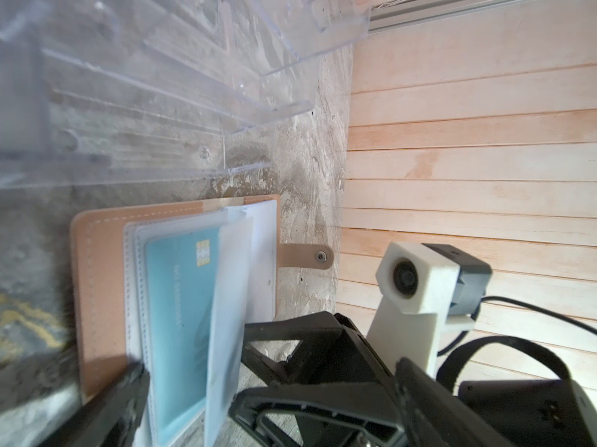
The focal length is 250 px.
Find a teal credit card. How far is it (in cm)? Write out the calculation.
Pixel: (180, 258)
Endpoints: (181, 235), (181, 428)
Size in the image = 428 − 235 = 193 px
Actual size ≈ 8.4 cm
Distance = focal length × actual size / size in the image = 250 × 8.4 / 193 = 10.9 cm
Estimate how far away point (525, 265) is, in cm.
53.0
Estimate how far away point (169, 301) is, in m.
0.101
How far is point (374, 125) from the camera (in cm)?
59.6
